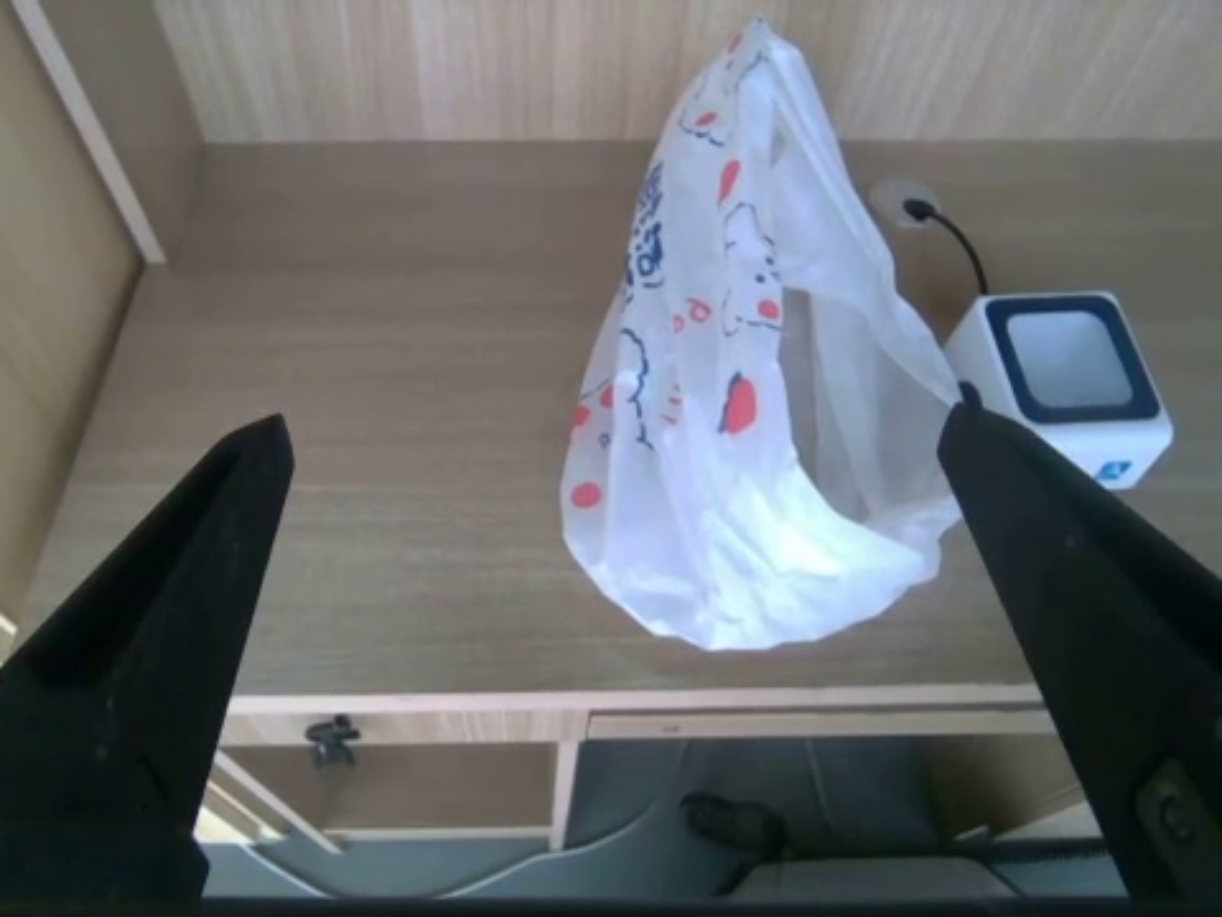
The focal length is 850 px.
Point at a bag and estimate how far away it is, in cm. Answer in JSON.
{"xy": [757, 497], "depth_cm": 38.1}
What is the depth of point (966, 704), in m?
0.49
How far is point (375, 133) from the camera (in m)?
0.69
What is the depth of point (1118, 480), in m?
0.51
